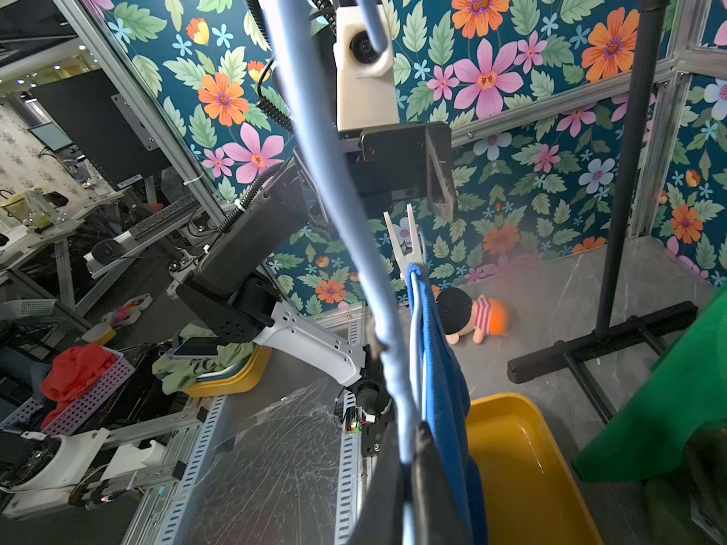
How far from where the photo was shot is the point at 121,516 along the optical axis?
752 millimetres

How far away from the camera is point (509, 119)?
598 mm

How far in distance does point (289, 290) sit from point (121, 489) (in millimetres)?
549

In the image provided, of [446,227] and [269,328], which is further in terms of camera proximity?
[446,227]

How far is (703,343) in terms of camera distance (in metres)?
0.205

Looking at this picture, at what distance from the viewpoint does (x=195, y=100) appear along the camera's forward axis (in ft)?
2.086

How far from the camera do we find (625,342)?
56.4 centimetres

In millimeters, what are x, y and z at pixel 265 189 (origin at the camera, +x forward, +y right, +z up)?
(361, -109, 89)

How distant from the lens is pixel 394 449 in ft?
0.267

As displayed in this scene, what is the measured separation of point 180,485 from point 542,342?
0.865 metres

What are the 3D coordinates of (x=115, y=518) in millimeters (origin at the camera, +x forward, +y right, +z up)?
(754, -536, -503)

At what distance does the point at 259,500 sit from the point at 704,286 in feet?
3.413

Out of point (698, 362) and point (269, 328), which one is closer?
point (698, 362)

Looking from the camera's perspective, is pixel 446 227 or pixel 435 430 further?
pixel 446 227

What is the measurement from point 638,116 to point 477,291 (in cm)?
54.9

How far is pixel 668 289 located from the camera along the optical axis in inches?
24.36

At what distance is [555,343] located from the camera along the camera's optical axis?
1.964 ft
